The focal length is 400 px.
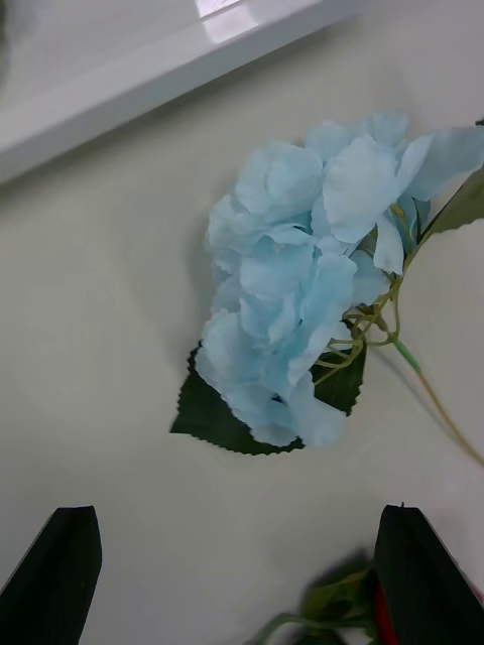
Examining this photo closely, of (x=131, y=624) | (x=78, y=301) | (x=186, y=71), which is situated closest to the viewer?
(x=186, y=71)

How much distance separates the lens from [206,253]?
0.21m

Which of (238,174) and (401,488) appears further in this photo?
(401,488)

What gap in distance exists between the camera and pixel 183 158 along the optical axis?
20.1 cm

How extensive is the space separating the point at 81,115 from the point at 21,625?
6.31 inches

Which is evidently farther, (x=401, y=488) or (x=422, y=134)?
(x=401, y=488)

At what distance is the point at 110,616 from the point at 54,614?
198 millimetres

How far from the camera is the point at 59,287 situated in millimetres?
199

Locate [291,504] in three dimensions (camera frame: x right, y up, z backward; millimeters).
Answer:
(34, -117, -254)

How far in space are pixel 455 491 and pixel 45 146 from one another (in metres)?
0.33

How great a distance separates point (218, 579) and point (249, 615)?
3.9 centimetres

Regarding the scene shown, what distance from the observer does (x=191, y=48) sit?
15.7 centimetres

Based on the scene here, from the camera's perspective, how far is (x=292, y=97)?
0.681ft

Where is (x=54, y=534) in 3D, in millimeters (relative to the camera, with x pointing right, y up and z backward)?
(-45, -51, -95)

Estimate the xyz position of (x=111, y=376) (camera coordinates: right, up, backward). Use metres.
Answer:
(-0.069, -0.029, -0.213)

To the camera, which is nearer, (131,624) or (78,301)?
(78,301)

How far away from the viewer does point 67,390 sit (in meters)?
0.21

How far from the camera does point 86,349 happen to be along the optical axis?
0.21m

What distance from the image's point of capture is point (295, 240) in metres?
0.17

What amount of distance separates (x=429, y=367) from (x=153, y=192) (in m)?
0.20

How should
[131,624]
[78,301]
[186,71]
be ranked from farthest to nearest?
1. [131,624]
2. [78,301]
3. [186,71]

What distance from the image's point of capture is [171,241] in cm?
20.7

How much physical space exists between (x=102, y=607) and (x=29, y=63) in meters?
0.30
